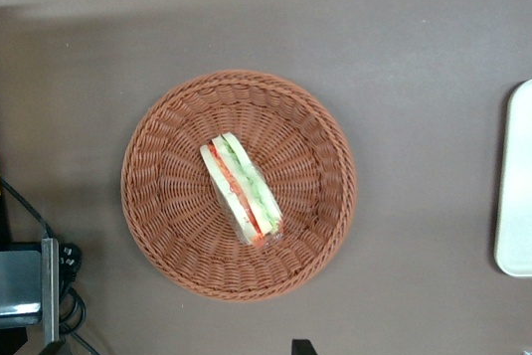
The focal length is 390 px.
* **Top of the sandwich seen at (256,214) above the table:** 98 mm
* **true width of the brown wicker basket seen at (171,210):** 292 mm
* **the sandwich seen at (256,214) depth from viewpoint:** 441 mm
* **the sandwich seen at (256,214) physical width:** 58 mm
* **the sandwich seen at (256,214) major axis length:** 146 mm
